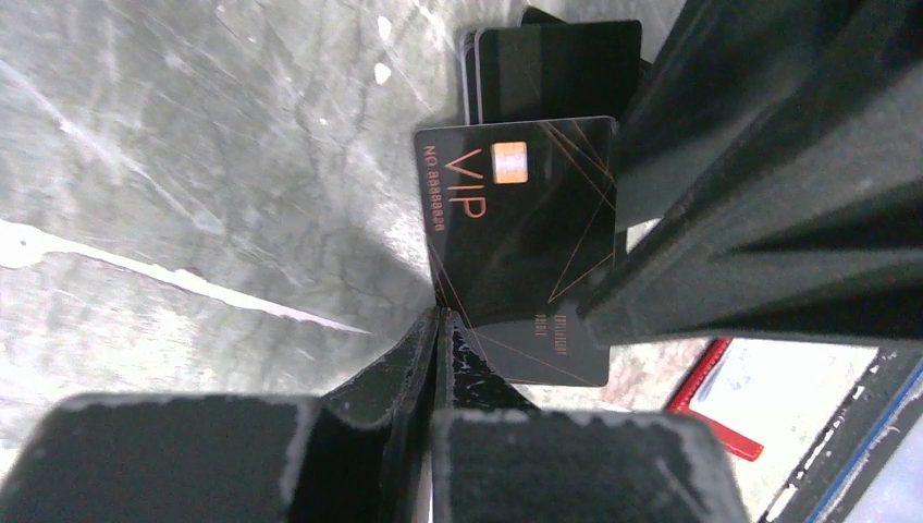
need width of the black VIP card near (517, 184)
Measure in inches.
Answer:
Around 2.2 in
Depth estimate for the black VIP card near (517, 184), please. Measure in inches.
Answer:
Around 5.3 in
